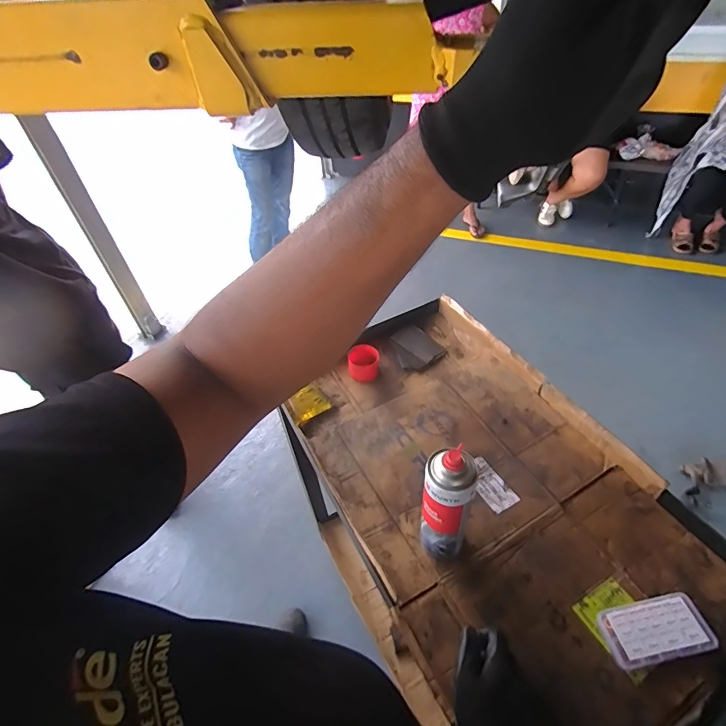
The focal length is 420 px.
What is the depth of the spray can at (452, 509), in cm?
57.5
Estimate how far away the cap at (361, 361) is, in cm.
89.8
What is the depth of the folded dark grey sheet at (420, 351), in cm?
93.8
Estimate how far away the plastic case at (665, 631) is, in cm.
54.4
